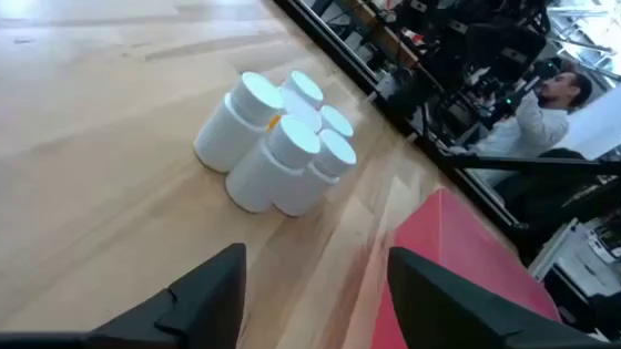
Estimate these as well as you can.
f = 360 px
Q1. my fingertips and the largest bottle cap at <293, 142>: how far apart? Report lengths in inches.
A1. 5

